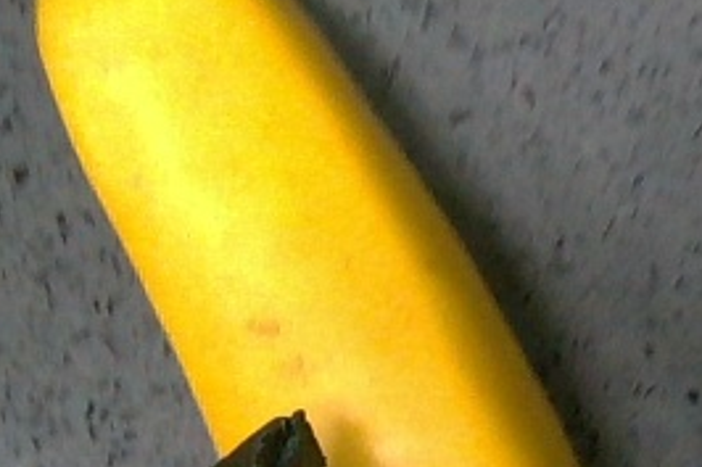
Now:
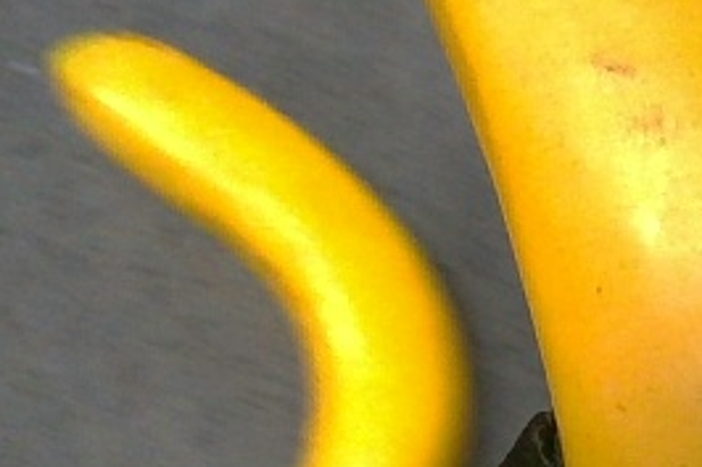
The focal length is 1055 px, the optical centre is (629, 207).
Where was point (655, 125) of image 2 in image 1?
moved
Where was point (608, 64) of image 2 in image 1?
moved
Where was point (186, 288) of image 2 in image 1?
out of view
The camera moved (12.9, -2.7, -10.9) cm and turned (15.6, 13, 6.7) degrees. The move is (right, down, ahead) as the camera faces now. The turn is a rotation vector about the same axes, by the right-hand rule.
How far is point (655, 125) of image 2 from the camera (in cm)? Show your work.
In image 1: it moved, so can't triangulate
Depth by eye ≈ 8.1 cm
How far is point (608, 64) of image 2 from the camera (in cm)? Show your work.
In image 1: it moved, so can't triangulate
Depth by eye ≈ 8.2 cm
